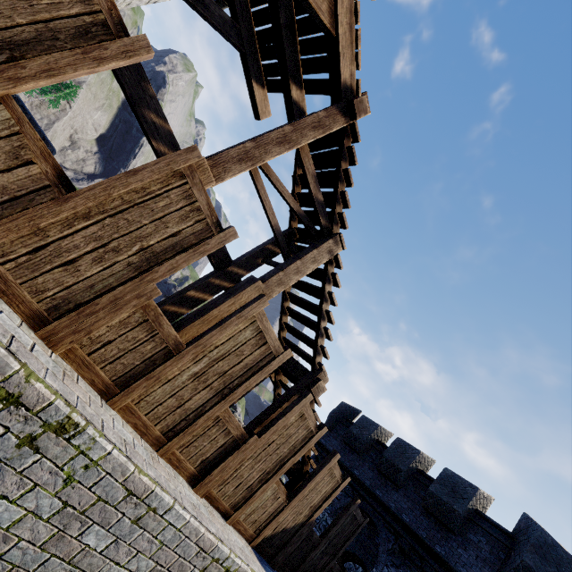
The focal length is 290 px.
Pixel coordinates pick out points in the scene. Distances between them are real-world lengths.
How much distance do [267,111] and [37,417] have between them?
278 inches

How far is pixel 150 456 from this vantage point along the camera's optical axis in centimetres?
341

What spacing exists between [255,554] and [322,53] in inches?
348

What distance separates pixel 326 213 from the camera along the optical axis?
5293mm

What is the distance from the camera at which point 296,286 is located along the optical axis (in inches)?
267

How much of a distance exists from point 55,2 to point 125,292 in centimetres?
242

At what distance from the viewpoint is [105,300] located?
290 cm

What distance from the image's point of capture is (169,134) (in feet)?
15.3

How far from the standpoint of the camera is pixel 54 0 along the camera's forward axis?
2248 mm

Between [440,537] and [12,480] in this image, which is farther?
[440,537]

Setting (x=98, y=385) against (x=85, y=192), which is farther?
(x=98, y=385)

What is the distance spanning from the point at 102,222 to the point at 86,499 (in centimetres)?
263

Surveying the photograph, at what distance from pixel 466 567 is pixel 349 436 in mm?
6791

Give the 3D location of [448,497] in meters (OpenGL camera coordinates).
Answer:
(6.15, -8.01, -10.84)

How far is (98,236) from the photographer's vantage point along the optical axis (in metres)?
2.78

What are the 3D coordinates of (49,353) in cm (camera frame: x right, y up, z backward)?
(-223, -64, -270)

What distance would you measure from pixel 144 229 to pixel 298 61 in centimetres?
466

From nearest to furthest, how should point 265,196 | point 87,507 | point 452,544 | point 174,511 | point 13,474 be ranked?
point 13,474 < point 87,507 < point 174,511 < point 265,196 < point 452,544

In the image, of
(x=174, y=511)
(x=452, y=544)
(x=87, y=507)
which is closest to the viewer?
(x=87, y=507)

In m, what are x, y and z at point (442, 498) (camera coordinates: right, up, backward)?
(5.98, -8.09, -10.90)

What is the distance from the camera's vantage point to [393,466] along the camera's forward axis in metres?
12.9

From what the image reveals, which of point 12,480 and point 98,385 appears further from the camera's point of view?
point 98,385

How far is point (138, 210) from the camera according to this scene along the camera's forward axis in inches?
114
